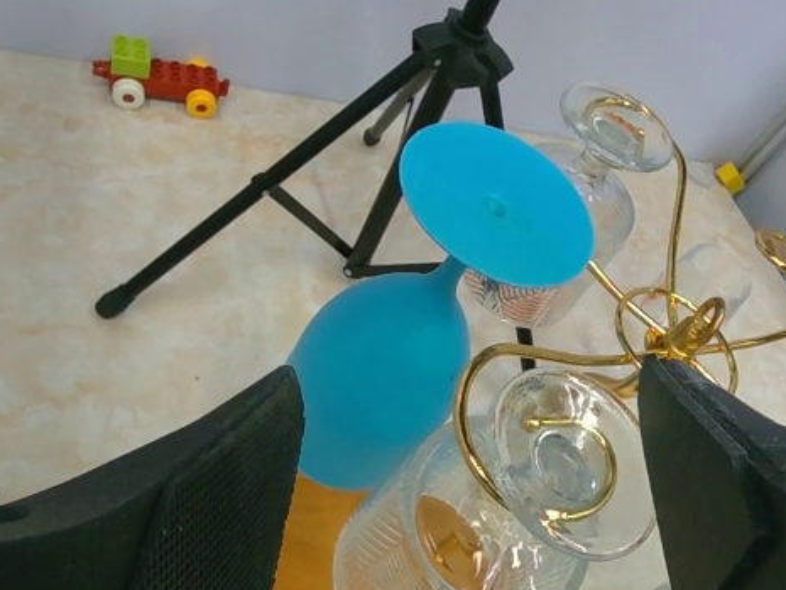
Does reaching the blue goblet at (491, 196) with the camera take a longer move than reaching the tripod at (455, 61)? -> No
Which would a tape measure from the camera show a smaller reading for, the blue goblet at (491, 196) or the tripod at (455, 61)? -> The blue goblet
